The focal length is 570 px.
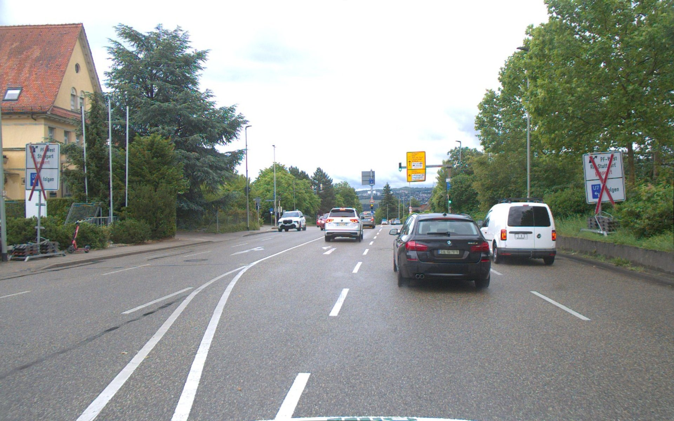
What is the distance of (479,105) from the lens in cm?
3248

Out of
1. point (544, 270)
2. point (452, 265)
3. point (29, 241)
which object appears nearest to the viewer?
point (452, 265)

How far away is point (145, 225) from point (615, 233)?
874 inches

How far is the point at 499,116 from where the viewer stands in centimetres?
3233

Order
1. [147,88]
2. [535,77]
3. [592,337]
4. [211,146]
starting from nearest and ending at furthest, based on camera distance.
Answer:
1. [592,337]
2. [535,77]
3. [147,88]
4. [211,146]

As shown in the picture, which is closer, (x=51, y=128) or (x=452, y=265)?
(x=452, y=265)

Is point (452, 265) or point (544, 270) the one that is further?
point (544, 270)

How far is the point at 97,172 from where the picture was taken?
32.3 m

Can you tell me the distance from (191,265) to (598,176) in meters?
13.6

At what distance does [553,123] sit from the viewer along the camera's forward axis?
20036 millimetres

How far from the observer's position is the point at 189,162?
39108mm

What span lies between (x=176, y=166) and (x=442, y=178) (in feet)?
135

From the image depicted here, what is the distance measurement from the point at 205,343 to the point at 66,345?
1586 mm

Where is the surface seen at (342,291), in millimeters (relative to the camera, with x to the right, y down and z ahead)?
(2, 1542, 10932)

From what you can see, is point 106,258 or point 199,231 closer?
point 106,258

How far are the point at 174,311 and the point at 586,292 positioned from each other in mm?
7544

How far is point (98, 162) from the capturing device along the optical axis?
106 ft

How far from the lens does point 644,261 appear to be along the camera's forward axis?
14.9 meters

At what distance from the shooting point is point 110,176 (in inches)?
1255

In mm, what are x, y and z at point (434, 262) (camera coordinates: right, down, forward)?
(1669, 962, 10276)

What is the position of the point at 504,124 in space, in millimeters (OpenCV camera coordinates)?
(9993, -4861, 34971)

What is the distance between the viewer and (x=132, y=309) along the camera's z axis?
8878mm

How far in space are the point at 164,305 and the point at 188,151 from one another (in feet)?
111
